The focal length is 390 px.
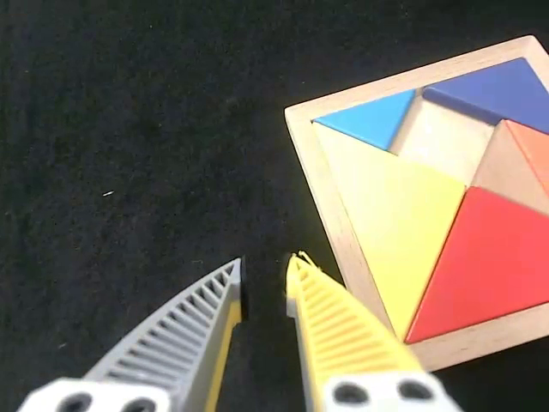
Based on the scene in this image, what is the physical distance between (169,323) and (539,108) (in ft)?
0.570

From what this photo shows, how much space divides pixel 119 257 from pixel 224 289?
77mm

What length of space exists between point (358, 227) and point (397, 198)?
2.0cm

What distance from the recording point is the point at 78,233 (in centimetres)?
17.3

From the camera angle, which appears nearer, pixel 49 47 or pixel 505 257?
pixel 505 257

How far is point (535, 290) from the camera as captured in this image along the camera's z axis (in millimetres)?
144

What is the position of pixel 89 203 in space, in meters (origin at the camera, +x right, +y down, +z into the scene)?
(-0.080, 0.001, 0.178)

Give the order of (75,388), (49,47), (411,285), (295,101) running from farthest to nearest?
(49,47) → (295,101) → (411,285) → (75,388)

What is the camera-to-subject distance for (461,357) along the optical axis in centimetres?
13.8

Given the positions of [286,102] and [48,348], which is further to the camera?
[286,102]

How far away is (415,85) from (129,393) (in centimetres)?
16.8

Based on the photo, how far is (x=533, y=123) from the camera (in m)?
0.166

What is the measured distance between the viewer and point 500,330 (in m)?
0.141

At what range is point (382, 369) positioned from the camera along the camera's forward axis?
0.268 ft

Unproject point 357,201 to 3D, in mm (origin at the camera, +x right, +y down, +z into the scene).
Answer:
(38, 0, 162)

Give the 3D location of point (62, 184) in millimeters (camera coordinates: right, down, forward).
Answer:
(-94, -8, 182)

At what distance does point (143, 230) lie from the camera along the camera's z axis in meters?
0.171

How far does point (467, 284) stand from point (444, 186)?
0.040 m

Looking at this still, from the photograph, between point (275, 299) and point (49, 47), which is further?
point (49, 47)

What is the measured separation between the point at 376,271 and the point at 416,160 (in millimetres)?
52

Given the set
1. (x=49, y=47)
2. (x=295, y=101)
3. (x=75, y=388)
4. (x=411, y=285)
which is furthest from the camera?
(x=49, y=47)

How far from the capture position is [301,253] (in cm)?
16.1

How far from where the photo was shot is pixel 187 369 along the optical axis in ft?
0.268
